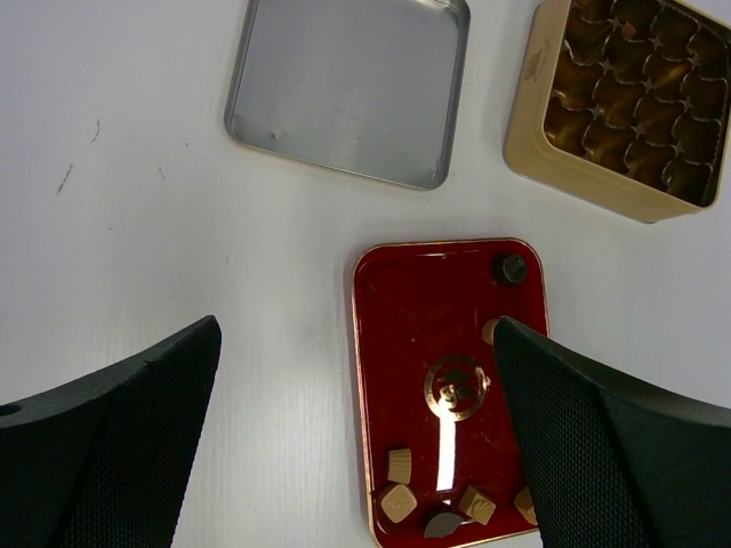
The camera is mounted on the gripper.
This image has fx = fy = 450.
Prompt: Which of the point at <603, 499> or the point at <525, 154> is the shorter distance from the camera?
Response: point at <603, 499>

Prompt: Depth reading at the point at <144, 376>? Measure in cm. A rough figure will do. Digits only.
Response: 10

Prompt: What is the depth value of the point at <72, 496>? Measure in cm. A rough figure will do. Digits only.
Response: 7

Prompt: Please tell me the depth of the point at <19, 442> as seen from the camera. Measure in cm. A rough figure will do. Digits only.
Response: 6

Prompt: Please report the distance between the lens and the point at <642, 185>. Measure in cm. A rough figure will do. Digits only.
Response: 37

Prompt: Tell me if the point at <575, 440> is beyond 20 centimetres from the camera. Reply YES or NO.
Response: NO

